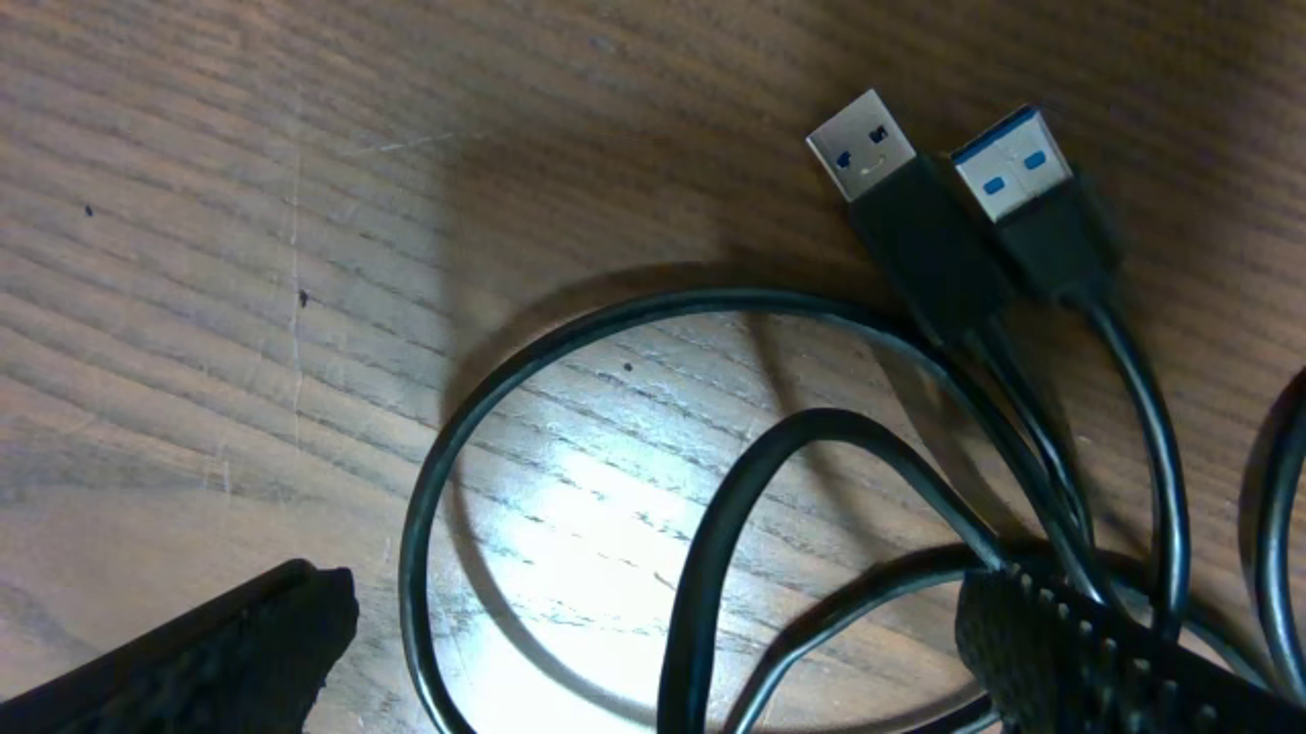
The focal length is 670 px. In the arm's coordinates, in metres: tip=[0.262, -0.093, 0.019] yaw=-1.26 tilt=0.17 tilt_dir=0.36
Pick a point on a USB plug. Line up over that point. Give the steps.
USB plug: pixel (919, 233)
Going straight down, the gripper lands at: (654, 500)
Gap right in the picture ≈ 0.041 m
Gap up in the picture ≈ 0.051 m
Picture right, in the arm's axes = (cos(yaw), sin(yaw)) = (cos(-1.26), sin(-1.26)) = (0.306, -0.952)
Picture up, in the arm's axes = (-sin(yaw), cos(yaw)) = (0.952, 0.306)
Move = gap right * picture right + gap up * picture up = 0.041 * (0.306, -0.952) + 0.051 * (0.952, 0.306) = (0.061, -0.023) m
New position = tip + move = (0.262, -0.093) + (0.061, -0.023) = (0.323, -0.116) m
Length of the move = sqrt(0.061^2 + (-0.023)^2) = 0.065 m
Lined up to begin with (within 0.02 m)? 0.065 >= 0.02, so no
